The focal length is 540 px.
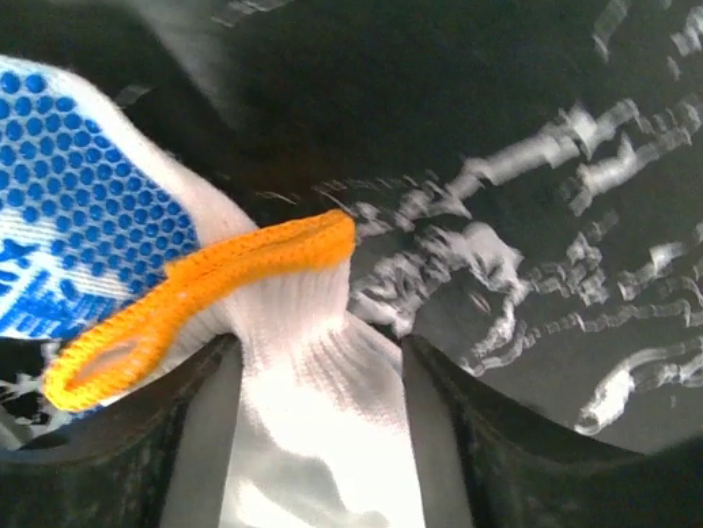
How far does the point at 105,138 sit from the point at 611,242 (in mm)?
138

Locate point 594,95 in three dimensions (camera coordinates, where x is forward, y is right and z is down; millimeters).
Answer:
(137, 61, -42)

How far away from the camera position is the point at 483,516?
0.071 meters

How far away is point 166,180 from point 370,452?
97mm

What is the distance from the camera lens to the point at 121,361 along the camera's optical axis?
117 millimetres

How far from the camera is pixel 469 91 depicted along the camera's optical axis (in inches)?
5.19

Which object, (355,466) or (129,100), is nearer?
(129,100)

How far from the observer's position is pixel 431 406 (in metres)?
0.106

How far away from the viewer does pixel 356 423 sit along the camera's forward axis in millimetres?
152

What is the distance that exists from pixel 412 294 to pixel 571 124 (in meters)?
0.061

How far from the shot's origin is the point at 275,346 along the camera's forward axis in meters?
0.138

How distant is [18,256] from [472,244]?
113 millimetres

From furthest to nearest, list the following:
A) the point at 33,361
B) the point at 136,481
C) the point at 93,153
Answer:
1. the point at 33,361
2. the point at 93,153
3. the point at 136,481

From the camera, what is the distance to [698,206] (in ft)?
0.519

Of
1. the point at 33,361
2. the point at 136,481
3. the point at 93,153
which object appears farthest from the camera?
the point at 33,361

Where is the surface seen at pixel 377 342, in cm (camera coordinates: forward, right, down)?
(15.6, 0.7, 2.3)

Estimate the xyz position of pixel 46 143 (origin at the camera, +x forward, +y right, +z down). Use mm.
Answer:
(104, -61, -24)

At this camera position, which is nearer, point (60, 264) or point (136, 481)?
point (136, 481)

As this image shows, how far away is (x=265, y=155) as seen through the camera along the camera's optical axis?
0.131 meters

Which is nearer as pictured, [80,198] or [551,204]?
[80,198]

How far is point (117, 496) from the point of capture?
0.195 feet

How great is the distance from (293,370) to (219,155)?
0.059 m

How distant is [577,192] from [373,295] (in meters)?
0.063
